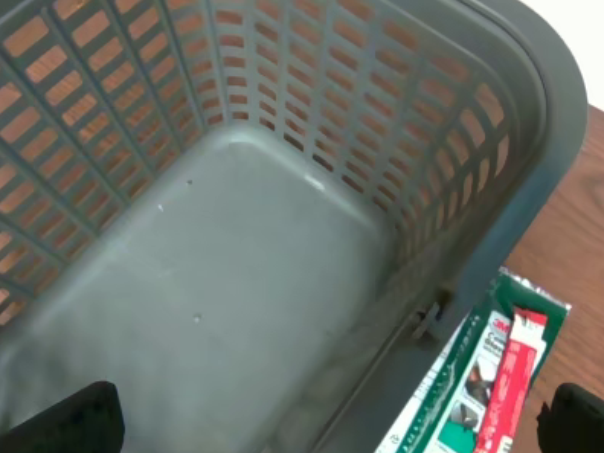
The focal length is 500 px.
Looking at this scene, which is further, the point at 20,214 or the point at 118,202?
the point at 118,202

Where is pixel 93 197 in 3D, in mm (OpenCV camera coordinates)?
(-170, -23, 415)

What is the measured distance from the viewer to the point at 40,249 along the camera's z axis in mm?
399

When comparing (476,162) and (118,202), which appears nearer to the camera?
(476,162)

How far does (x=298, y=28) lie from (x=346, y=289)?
22.8 centimetres

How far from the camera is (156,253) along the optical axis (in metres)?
0.466

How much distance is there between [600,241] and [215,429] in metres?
0.422

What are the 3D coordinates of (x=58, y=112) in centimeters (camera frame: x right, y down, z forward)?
(-15.5, -7.3, 32.5)

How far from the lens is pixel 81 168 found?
38.9 cm

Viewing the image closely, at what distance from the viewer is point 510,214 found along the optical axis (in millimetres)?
206

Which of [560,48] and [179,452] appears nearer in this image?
[560,48]

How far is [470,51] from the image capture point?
255 mm

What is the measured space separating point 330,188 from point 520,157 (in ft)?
0.880

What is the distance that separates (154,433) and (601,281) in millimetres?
447

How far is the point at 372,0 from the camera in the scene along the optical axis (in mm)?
277

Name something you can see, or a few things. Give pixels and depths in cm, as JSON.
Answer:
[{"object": "grey basket", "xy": [511, 66], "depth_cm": 23.8}]

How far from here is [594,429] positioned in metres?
0.074

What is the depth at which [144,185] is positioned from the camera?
46.9 centimetres
